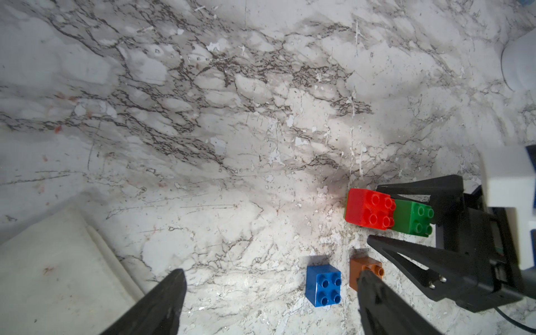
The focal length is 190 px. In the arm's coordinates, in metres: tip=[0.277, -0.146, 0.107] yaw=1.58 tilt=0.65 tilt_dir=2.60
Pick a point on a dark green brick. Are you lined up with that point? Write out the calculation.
Dark green brick: at (413, 218)
Where the gripper would land if lowered vertically: (233, 233)
Offset right in the picture ≈ 0.163 m
Offset up in the picture ≈ 0.012 m
Picture right, in the arm's axes = (cos(yaw), sin(yaw)) = (cos(1.58), sin(1.58)) = (-0.009, 1.000)
Picture up, in the arm's axes = (-sin(yaw), cos(yaw)) = (-1.000, -0.009)
Move = offset right * picture right + offset up * picture up = 0.163 * (-0.009, 1.000) + 0.012 * (-1.000, -0.009) = (-0.013, 0.163) m
Goal = tip + move = (0.277, -0.146) + (-0.013, 0.163) = (0.264, 0.017) m
Distance to move = sqrt((-0.013)^2 + 0.163^2) = 0.164 m
Lined up (within 0.02 m)? 0.164 >= 0.02, so no
